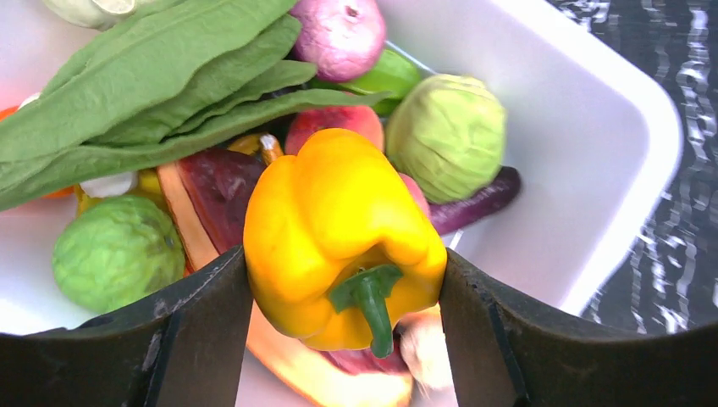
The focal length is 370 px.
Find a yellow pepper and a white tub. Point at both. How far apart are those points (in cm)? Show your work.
Yellow pepper: pixel (345, 250), depth ≈ 11.0 cm
White tub: pixel (594, 123), depth ≈ 23.9 cm
Gap in the image plane ≈ 17.6 cm
Depth gap = 23.9 - 11.0 = 12.9 cm
Distance = √(gap in the image plane² + depth gap²) = √(17.6² + 12.9²) = 21.8 cm
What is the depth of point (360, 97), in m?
0.271
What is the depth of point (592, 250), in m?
0.212
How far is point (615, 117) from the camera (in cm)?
22.6
